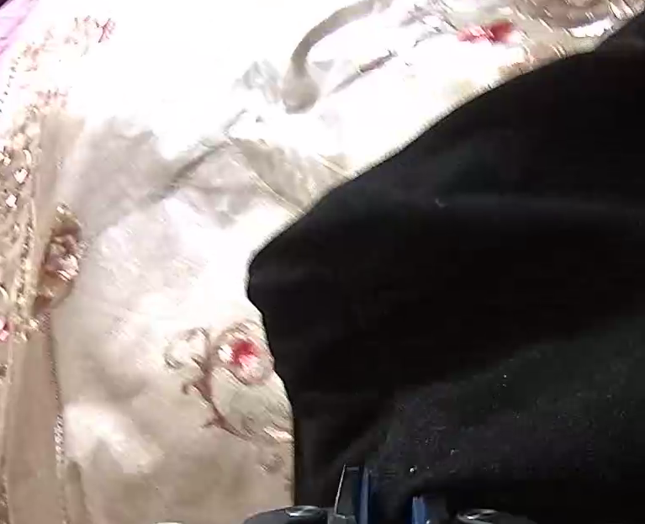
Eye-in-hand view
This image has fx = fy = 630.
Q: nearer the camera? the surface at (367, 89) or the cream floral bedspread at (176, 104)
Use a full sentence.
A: Between the surface at (367, 89) and the cream floral bedspread at (176, 104), the one more in the foreground is the surface at (367, 89).
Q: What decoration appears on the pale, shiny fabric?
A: The pale fabric is decorated with floral embroidery that includes red accents.
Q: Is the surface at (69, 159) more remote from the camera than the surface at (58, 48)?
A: No
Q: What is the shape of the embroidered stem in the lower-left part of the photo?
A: Curved and branching
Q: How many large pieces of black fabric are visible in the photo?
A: One piece
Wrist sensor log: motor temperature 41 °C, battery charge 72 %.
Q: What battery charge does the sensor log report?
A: 72 %
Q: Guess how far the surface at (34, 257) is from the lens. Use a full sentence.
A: In camera coordinates, the surface at (34, 257) has a depth of 16.2 inches.
